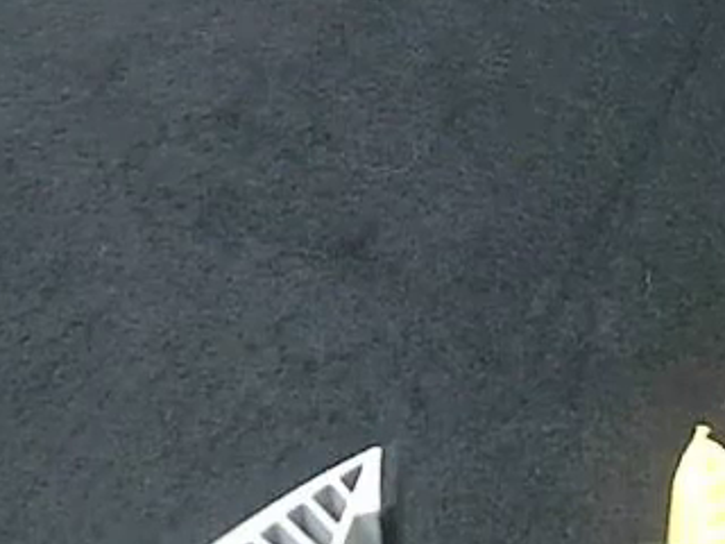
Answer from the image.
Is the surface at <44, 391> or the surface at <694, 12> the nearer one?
surface at <44, 391>
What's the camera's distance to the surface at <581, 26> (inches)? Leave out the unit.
12.4
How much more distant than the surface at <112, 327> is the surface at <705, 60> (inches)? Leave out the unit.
2.4
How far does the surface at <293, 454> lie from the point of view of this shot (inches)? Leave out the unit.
8.9
